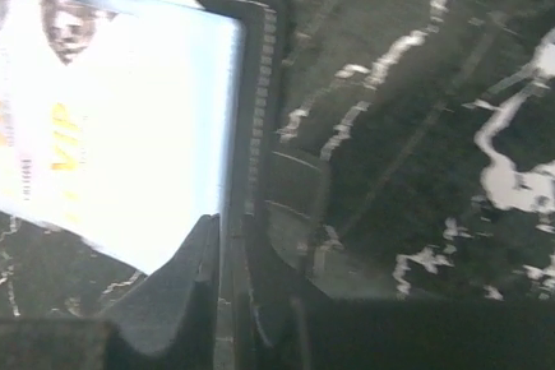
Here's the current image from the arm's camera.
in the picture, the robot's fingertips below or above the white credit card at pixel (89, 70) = Below
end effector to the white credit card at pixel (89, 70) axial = 5.7cm
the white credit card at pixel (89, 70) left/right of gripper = Left
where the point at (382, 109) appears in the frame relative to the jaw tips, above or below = Above
